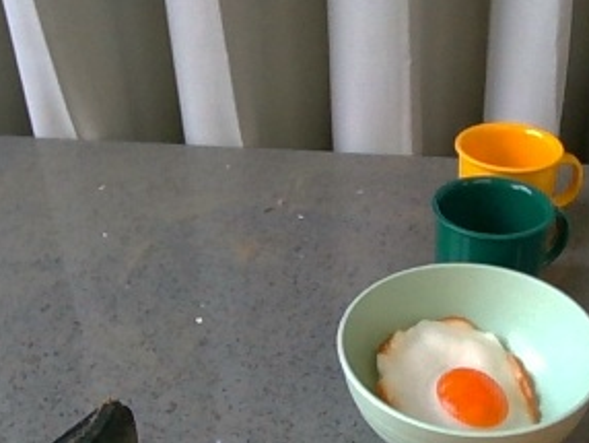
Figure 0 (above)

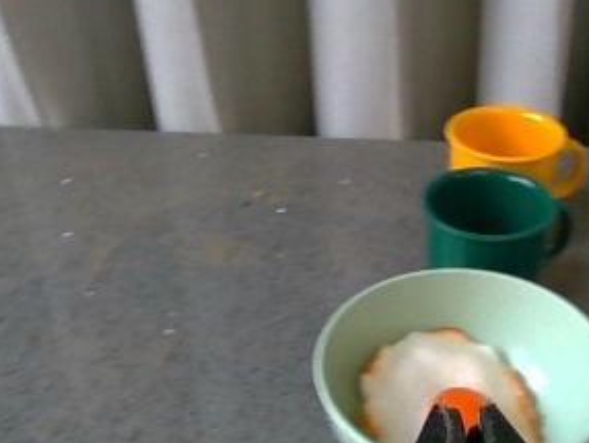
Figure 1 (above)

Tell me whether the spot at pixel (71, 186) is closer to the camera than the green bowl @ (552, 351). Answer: no
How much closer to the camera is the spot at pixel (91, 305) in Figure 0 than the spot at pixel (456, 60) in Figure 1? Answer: 10.9 cm
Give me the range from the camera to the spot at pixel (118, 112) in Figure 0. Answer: 75.7 cm
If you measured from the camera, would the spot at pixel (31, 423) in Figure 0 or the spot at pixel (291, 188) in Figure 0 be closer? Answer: the spot at pixel (31, 423) in Figure 0
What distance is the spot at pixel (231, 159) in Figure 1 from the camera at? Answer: 64.0 cm
